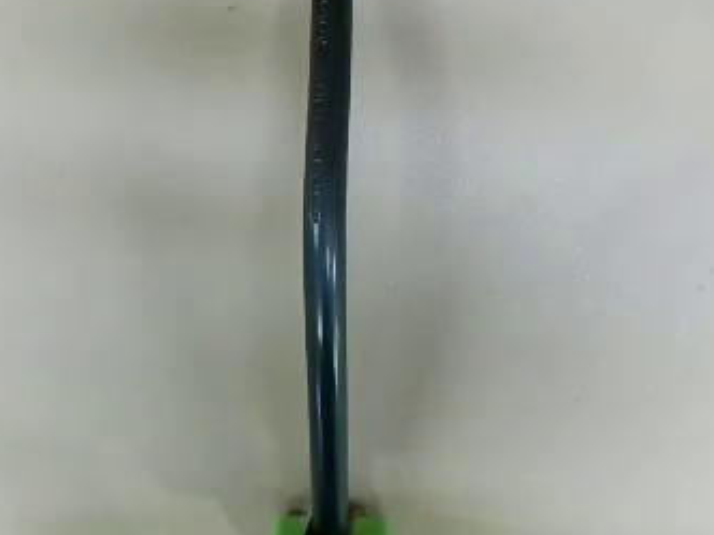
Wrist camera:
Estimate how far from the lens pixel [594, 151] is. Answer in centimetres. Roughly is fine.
Approximately 14 cm
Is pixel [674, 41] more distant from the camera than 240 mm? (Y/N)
N
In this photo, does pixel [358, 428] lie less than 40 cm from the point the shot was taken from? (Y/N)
Y
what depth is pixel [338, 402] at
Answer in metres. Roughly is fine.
Approximately 0.14 m
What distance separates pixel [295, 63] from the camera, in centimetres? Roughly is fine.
Approximately 14 cm
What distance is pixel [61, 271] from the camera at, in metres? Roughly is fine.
Approximately 0.14 m
